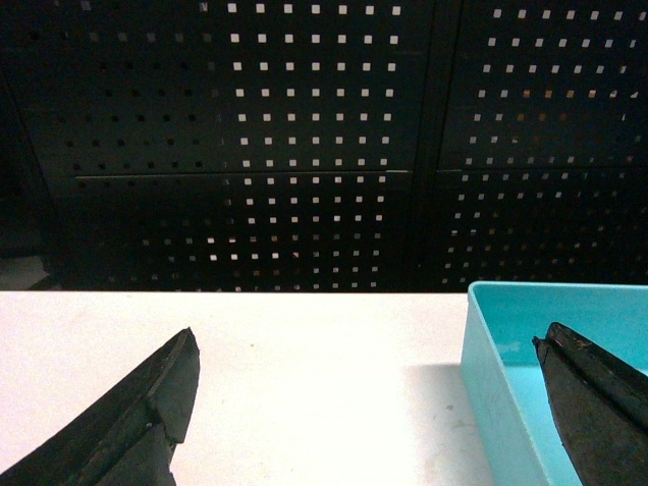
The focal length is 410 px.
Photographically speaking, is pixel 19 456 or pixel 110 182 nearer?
pixel 19 456

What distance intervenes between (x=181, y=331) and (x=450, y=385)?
1.122ft

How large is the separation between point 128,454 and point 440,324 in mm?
448

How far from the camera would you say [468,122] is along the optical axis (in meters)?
0.67

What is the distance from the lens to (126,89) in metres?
0.62

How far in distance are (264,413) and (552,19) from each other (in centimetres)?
66.4

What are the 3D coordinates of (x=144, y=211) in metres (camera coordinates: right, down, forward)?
(-0.310, -0.054, 0.719)

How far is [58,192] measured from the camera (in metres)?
0.70

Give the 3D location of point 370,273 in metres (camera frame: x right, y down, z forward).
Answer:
(0.091, 0.061, 0.806)

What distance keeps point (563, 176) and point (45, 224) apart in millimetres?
920

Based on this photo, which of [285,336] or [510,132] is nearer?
[285,336]

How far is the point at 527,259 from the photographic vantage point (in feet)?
2.68

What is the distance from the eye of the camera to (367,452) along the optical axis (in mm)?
327

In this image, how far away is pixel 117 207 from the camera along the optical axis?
2.343 ft

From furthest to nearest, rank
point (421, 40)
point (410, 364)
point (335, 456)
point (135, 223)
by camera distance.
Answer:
1. point (135, 223)
2. point (421, 40)
3. point (410, 364)
4. point (335, 456)

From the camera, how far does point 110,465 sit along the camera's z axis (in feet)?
0.22

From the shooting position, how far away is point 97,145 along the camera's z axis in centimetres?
66.5

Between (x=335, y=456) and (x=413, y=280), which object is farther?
(x=413, y=280)

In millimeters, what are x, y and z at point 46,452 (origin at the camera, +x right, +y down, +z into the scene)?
(-43, 33, 64)

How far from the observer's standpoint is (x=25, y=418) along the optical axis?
0.36 metres

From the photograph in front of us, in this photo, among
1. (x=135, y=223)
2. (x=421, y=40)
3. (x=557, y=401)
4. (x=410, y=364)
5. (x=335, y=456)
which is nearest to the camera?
(x=557, y=401)

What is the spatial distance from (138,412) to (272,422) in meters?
0.31

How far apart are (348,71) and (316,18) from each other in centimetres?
8.4
